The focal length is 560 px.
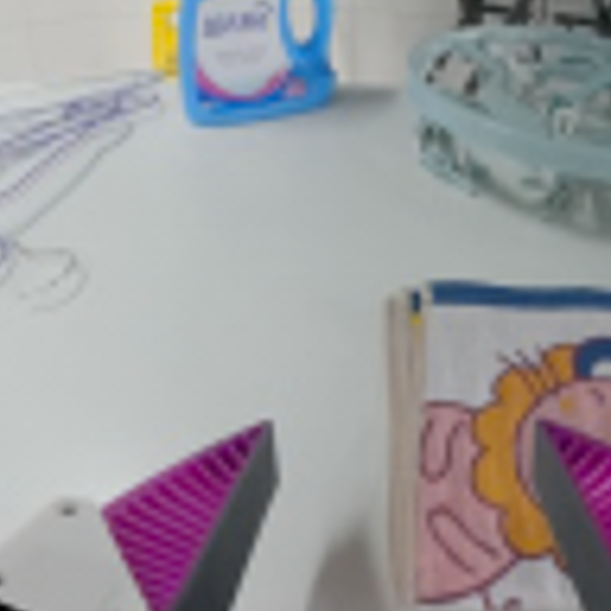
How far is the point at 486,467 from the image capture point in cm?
23.9

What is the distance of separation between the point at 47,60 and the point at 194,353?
1826mm

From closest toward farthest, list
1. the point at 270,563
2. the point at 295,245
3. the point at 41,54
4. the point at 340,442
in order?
the point at 270,563 < the point at 340,442 < the point at 295,245 < the point at 41,54

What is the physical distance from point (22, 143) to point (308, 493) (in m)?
0.473

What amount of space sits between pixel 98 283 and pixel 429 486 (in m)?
0.244

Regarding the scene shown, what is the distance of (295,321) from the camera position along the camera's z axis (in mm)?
325

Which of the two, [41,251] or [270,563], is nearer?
[270,563]

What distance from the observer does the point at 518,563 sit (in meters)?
0.202

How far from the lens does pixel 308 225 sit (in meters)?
0.393

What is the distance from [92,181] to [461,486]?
0.381m

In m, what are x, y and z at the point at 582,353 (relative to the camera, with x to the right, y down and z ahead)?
(0.151, 0.030, 0.282)

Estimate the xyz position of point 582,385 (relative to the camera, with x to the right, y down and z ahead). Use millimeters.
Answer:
(142, 46, 266)

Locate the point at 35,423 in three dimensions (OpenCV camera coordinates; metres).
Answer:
(-0.150, 0.068, 0.273)

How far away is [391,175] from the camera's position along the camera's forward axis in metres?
0.442

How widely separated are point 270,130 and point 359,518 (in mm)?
382

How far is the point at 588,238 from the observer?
36.8 centimetres

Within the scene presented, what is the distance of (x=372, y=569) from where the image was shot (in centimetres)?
21.5

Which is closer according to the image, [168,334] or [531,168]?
[168,334]

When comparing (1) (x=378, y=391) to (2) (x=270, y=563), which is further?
(1) (x=378, y=391)

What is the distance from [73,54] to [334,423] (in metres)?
1.830

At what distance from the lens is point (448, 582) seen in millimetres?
201

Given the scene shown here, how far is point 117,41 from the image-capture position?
1.601 meters

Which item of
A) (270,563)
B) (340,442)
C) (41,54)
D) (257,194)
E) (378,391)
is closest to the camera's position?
(270,563)
